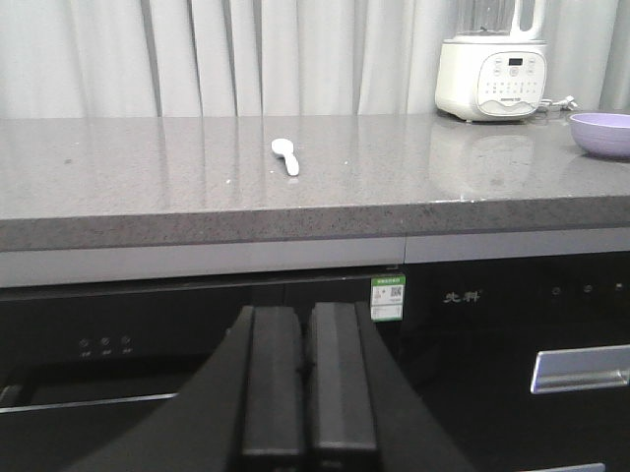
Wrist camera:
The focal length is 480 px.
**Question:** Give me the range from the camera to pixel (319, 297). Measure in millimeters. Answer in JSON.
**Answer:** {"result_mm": 633}

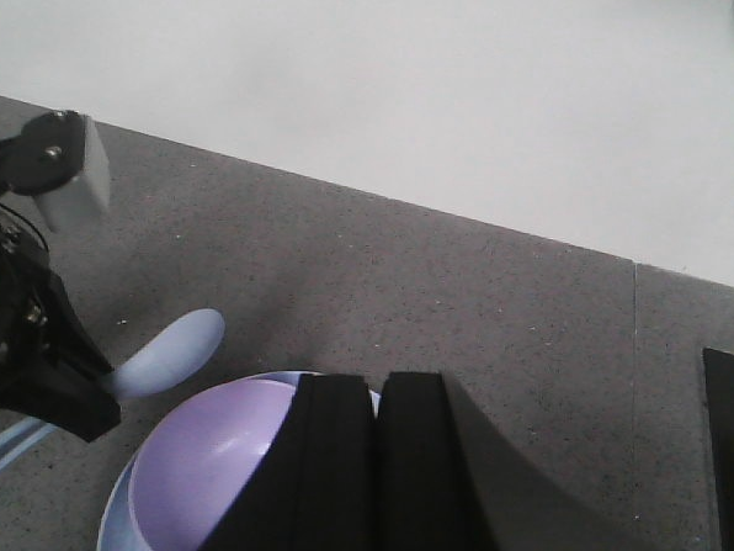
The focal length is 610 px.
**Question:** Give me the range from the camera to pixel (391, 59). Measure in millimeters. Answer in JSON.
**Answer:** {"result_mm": 590}

